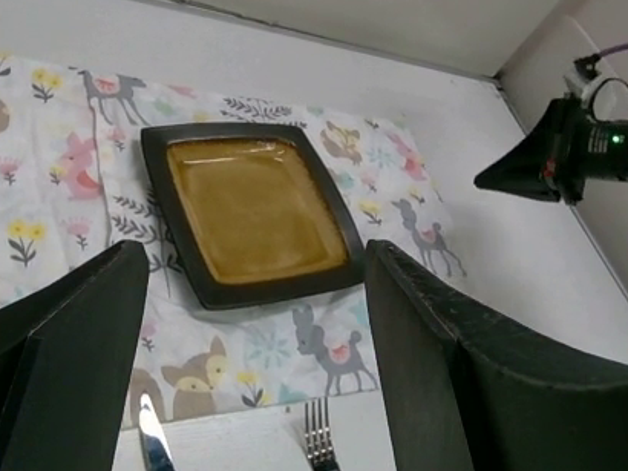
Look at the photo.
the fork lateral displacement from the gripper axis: 1.6 inches right.
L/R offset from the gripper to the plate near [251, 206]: 0.6 inches left.
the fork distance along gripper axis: 1.9 inches.
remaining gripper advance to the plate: 10.6 inches.
